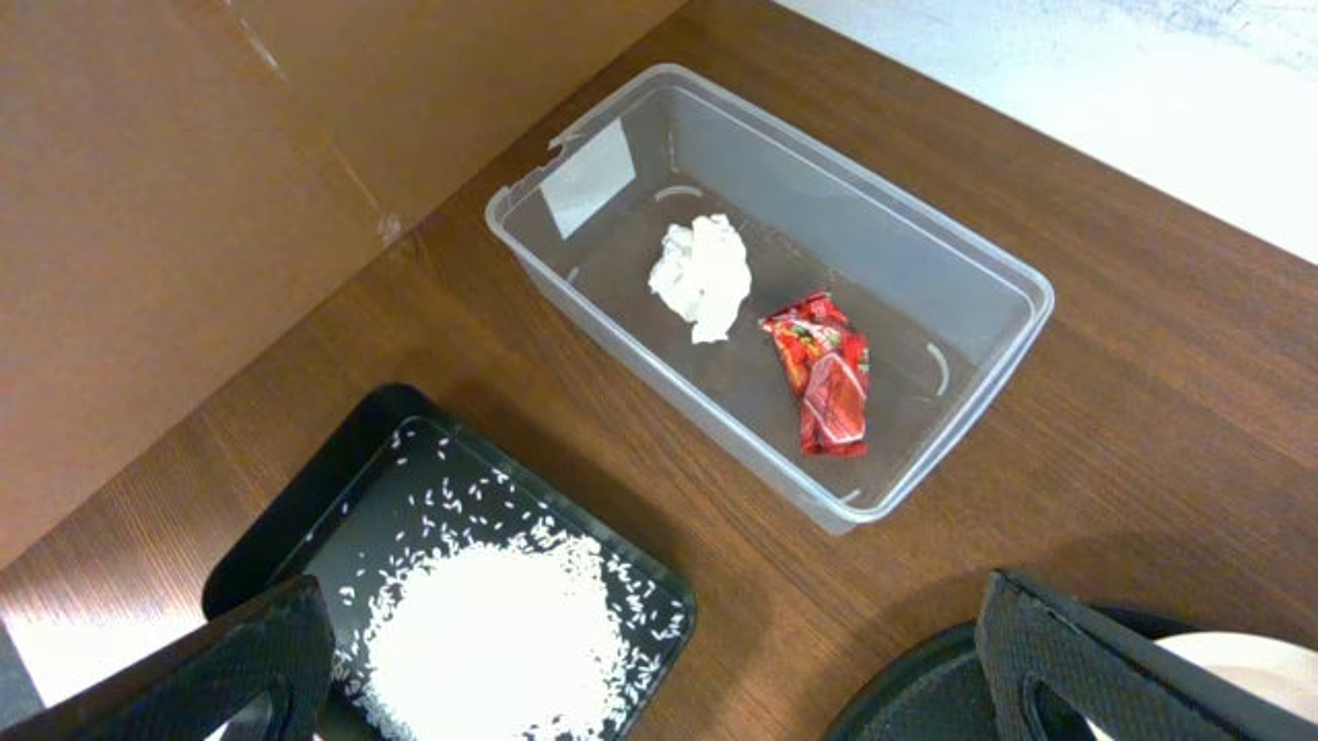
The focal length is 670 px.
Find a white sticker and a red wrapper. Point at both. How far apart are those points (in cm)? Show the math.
White sticker: pixel (598, 173), depth: about 50.9 cm
Red wrapper: pixel (820, 346), depth: about 44.1 cm
Offset in the image plane: about 20.3 cm
Depth offset = 50.9 - 44.1 = 6.8 cm
Total distance = sqrt(offset in the image plane^2 + depth offset^2) = sqrt(20.3^2 + 6.8^2) = 21.4 cm
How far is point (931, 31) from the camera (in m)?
0.55
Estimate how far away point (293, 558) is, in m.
0.45
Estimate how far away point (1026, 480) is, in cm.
42.3
